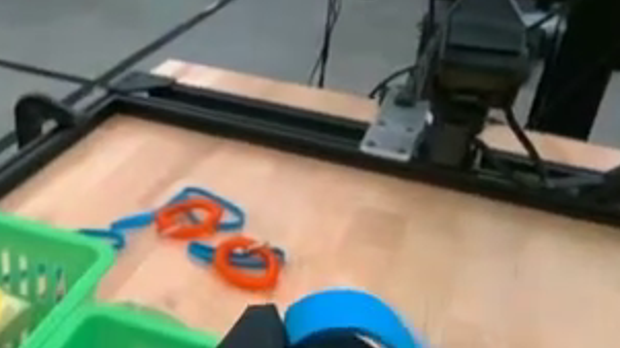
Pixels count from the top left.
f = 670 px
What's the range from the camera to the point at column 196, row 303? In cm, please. Approx. 48.3 centimeters.
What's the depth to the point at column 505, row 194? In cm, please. Approx. 65.7 centimeters.
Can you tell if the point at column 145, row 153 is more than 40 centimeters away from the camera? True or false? True.
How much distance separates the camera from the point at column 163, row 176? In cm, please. Approx. 63.2 centimeters.
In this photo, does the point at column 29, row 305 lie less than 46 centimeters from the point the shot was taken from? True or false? True.
